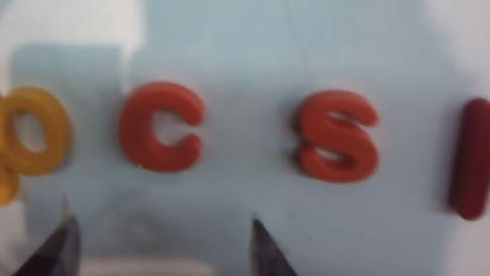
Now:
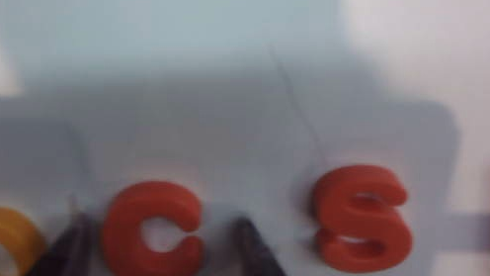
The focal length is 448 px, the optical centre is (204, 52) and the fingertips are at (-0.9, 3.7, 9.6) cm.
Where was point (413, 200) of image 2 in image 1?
[382, 124]
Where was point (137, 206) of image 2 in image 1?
[152, 98]
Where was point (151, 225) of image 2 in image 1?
[161, 115]
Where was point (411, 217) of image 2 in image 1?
[379, 138]
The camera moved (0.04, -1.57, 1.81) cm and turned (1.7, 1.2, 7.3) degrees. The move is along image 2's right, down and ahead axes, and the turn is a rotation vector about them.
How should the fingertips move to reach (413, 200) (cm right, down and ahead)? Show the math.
In image 1: (382, 124)
Lens distortion: small
With the camera's turn undone = (382, 124) rotated by (-1.7, -1.2, -7.3) degrees = (380, 114)
Shift in y = 114 − 200 = -86 px
Pixels from centre = 114 − 52 = 62 px
Depth = (focal length × move down − pixels from centre × move ahead) / shift = (448 × (-1.57) − 62 × 1.81) / (-86) = (-703.36 − 112.22) / (-86) = -815.58 / (-86) = 9.5 cm
Right of the camera = (x − centre x) × depth / focal length = (413 − 204) × 9.5 / 448 = 4.4 cm
Down from the camera = (y − centre y) × depth / focal length = (200 − 52) × 9.5 / 448 = 3.1 cm
Offset = (right, down, depth) − fingertips = (4.4, 3.1, 9.5) − (-0.9, 3.7, 9.6) = (5.3, -0.6, -0.1) cm
Between the fingers? no
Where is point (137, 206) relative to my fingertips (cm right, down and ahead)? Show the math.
In image 1: (152, 98)
Lens distortion: small
With the camera's turn undone = (152, 98) rotated by (-1.7, -1.2, -7.3) degrees = (149, 118)
Shift in y = 118 − 206 = -88 px
Pixels from centre = 118 − 52 = 66 px
Depth = (focal length × move down − pixels from centre × move ahead) / shift = (448 × (-1.57) − 66 × 1.81) / (-88) = (-703.36 − 119.46) / (-88) = -822.82 / (-88) = 9.4 cm
Right of the camera = (x − centre x) × depth / focal length = (137 − 204) × 9.4 / 448 = -1.4 cm
Down from the camera = (y − centre y) × depth / focal length = (206 − 52) × 9.4 / 448 = 3.2 cm
Offset = (right, down, depth) − fingertips = (-1.4, 3.2, 9.4) − (-0.9, 3.7, 9.6) = (-0.5, -0.5, -0.2) cm
Between the fingers? yes
